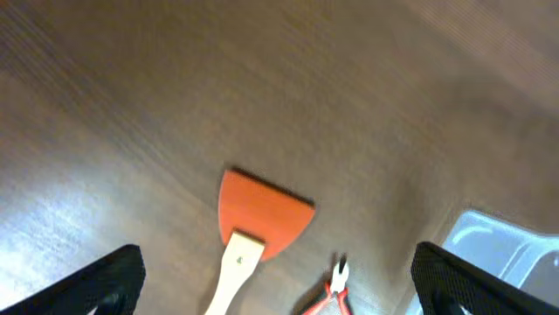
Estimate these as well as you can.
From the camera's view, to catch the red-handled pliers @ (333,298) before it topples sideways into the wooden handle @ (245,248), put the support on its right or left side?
Left

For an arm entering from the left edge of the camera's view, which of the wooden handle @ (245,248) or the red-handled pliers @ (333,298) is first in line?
The wooden handle

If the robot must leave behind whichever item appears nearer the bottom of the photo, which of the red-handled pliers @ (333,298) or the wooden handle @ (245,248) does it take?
The wooden handle

